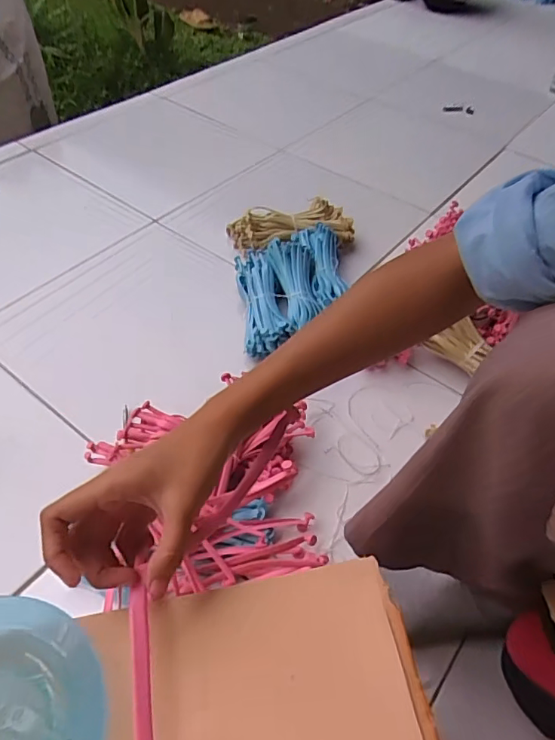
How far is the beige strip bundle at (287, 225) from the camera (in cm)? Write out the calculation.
Edge pixels: (226, 230), (353, 220)
Actual size ≈ 23.5 cm
Size in pixels = √((353 − 226)² + (230 − 220)²) = 127 px
Focal length ≈ 500 px
Depth = focal length × actual size / size in pixels = 500 × 23.5 / 127 = 92.5 cm
